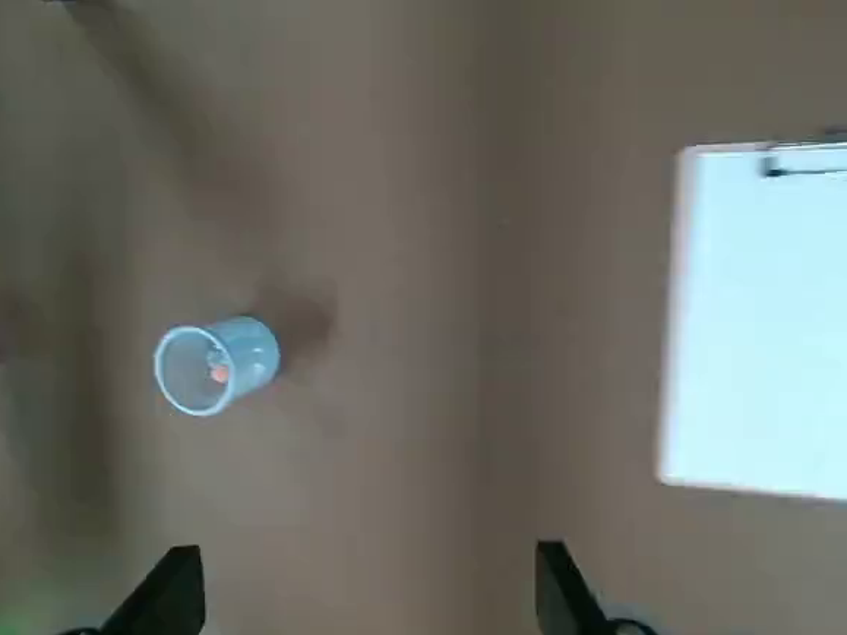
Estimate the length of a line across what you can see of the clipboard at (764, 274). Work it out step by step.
True size: about 31.1 cm
Edges: (764, 142), (764, 493)
Size in the image = 493 - 142 = 351 px
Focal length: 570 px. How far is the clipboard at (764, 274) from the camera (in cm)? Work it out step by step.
Depth = focal length * true size / size in the image = 570 * 31.1 / 351 = 50.5 cm
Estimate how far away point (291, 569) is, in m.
0.68
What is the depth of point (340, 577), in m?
0.67
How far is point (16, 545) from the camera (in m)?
0.81
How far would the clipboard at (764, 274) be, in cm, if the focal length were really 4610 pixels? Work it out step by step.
Depth = focal length * true size / size in the image = 4610 * 31.1 / 351 = 408.5 cm
